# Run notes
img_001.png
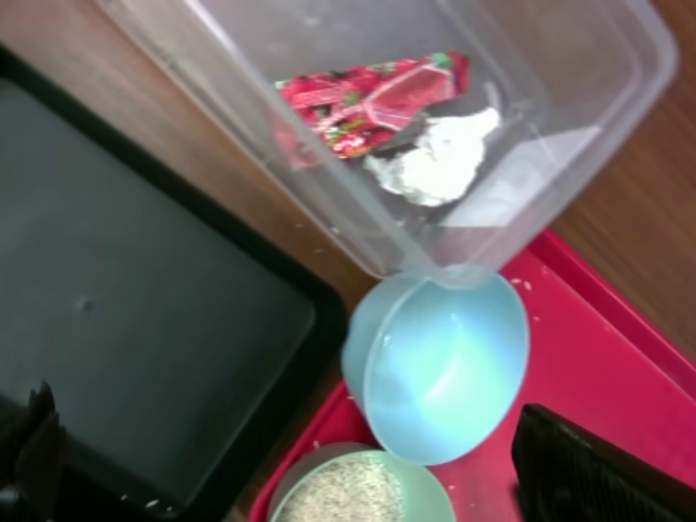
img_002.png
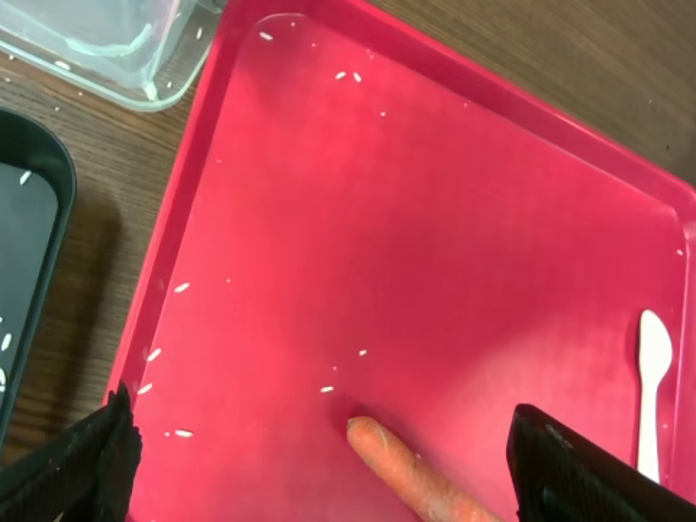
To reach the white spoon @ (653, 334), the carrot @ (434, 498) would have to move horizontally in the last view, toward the right.
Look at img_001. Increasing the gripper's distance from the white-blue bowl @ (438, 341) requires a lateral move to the left.
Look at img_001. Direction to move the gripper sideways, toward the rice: right.
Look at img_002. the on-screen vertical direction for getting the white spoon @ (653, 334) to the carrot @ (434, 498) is down
